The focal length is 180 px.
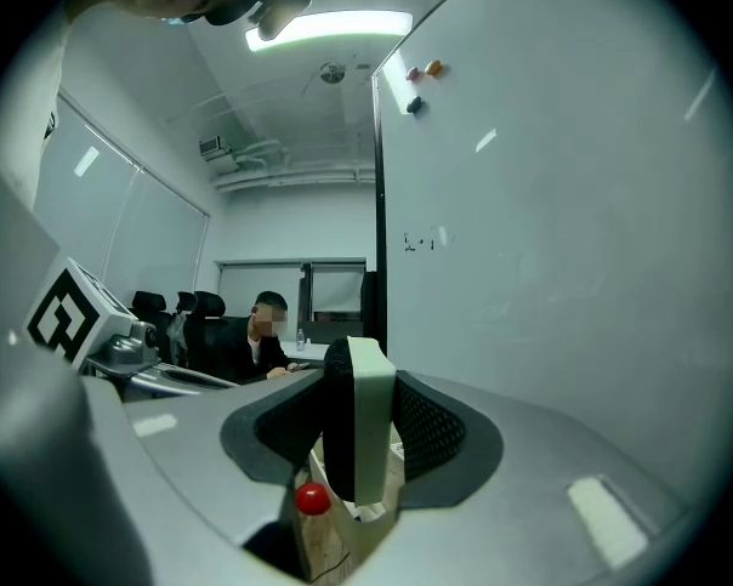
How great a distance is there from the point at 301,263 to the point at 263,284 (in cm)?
59.0

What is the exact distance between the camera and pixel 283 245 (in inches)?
86.77

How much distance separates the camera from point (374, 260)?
217.6 cm

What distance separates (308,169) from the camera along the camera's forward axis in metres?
1.906

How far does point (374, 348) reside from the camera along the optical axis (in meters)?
0.118

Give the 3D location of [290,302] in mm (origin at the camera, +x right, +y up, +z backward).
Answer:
(-967, -128, -2242)

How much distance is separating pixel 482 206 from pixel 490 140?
0.214 ft

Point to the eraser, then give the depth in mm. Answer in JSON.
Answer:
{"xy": [361, 422], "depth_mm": 92}

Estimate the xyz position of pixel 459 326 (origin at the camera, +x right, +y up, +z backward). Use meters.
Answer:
(0.077, -0.029, -0.143)

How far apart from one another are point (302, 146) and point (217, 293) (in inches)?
94.28

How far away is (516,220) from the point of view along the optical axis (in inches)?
4.09

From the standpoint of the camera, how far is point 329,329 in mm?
1969

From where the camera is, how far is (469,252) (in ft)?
0.455

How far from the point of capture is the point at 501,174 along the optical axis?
4.31 inches

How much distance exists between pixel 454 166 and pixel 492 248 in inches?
3.72

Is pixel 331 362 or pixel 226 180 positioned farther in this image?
pixel 226 180

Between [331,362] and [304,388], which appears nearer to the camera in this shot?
[304,388]

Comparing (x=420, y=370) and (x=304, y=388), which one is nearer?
(x=304, y=388)
